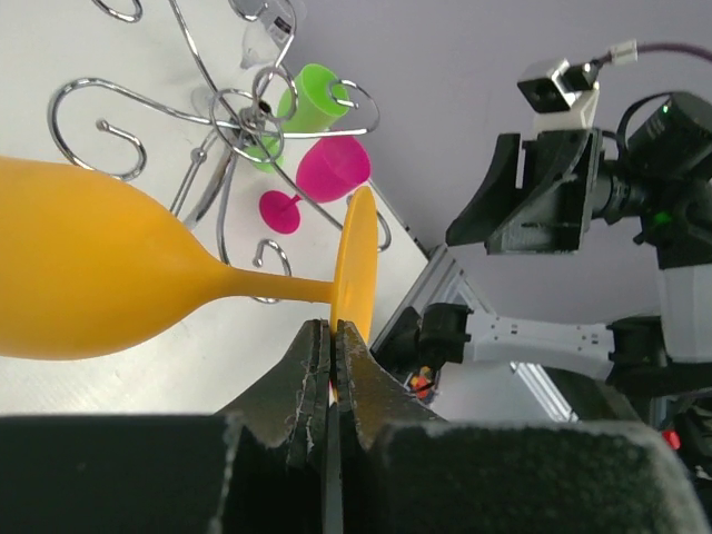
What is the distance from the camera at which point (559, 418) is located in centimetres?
105.1

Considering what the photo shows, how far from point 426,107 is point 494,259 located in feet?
1.099

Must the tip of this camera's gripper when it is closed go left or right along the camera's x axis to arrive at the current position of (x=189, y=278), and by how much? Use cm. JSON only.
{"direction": "left", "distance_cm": 4.2}

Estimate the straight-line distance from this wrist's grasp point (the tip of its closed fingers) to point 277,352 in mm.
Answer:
525

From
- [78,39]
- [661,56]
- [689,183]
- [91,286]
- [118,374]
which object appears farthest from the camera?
[661,56]

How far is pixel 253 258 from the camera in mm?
687

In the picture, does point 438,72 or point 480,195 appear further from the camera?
point 438,72

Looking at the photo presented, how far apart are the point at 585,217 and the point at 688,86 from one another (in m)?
0.479

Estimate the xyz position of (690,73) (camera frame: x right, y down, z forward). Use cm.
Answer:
(48.1, -27.8, 70.5)

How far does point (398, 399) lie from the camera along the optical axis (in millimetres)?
84

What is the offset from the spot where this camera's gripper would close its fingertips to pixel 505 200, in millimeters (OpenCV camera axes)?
(141, -79, 292)

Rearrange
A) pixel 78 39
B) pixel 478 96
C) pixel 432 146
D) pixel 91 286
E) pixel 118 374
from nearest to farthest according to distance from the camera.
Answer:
1. pixel 91 286
2. pixel 118 374
3. pixel 78 39
4. pixel 478 96
5. pixel 432 146

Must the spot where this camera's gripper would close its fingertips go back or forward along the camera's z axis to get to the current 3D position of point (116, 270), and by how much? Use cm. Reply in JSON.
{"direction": "back", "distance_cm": 2.1}

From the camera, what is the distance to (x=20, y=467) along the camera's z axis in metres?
0.031

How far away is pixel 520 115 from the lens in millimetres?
830

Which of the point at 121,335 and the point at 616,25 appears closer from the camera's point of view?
the point at 121,335

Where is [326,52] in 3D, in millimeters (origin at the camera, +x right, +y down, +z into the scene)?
(-57, -407, 917)

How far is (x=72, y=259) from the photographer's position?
0.124 meters

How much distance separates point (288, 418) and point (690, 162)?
0.473 metres

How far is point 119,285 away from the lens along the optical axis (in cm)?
12.9

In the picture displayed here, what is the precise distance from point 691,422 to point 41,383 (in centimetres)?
272.2

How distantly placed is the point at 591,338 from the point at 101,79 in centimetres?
72.9

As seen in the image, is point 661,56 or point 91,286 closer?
point 91,286

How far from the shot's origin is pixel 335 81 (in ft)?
2.245

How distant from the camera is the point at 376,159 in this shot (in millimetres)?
991

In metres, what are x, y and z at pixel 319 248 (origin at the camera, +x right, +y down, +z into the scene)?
(-0.059, -0.030, 0.783)

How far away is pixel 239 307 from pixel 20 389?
0.867 ft
